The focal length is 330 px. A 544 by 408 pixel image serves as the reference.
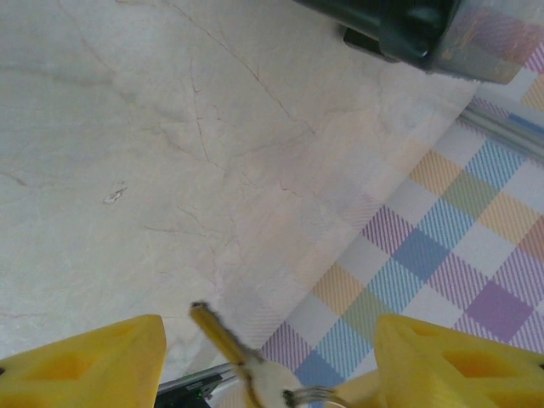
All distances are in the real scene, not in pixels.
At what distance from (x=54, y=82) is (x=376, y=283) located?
2.389ft

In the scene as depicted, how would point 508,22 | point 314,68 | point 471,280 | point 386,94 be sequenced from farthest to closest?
point 471,280 → point 386,94 → point 314,68 → point 508,22

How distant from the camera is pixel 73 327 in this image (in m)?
0.188

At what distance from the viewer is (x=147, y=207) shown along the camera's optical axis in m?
0.172

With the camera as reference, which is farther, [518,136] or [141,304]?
[518,136]

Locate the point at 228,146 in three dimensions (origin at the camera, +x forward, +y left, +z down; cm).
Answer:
(19.1, 2.2, -3.3)

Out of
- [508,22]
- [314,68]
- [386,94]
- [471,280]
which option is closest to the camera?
[508,22]

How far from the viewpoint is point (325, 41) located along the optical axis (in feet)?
0.647

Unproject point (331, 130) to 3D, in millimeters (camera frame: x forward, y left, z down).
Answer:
(282, -54, -63)

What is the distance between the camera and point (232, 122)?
181 millimetres

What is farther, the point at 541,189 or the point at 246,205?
the point at 541,189

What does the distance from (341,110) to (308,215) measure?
0.447ft

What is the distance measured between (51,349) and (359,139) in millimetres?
329

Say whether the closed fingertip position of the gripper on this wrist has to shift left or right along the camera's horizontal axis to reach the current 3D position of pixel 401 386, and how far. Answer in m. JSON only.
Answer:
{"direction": "right", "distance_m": 0.030}

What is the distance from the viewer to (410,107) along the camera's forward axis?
0.413 m

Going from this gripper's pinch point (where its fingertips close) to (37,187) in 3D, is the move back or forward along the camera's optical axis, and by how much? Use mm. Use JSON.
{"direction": "forward", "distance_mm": 29}

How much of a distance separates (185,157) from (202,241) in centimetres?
8.3

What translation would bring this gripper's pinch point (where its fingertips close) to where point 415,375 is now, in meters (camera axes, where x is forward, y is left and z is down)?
(-0.023, -0.030, 0.001)

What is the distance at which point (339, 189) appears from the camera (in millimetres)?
404

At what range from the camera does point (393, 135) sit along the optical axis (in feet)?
1.435

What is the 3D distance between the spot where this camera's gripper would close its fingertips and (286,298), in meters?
0.484

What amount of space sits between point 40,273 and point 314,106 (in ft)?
0.620

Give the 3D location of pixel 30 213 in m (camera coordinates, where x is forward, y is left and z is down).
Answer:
(0.125, 0.090, 0.003)

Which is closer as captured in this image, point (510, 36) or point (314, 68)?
point (510, 36)

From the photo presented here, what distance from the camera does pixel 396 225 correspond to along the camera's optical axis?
29.83 inches

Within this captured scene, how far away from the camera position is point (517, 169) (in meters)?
0.726

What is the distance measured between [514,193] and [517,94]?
0.206 metres
